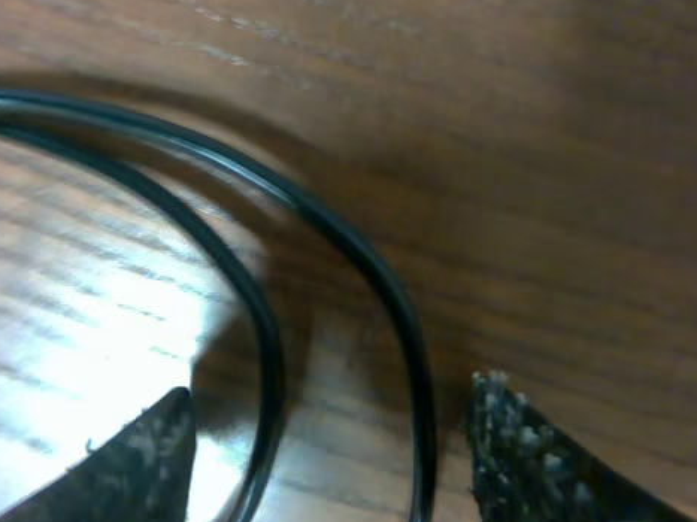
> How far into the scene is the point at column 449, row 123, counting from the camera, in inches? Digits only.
3.5
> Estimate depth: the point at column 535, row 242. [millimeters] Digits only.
93
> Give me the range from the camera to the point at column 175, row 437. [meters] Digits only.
0.083
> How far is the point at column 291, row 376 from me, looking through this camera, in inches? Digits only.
3.9
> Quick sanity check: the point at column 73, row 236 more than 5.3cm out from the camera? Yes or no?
Yes.
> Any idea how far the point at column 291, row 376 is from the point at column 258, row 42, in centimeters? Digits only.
6.4
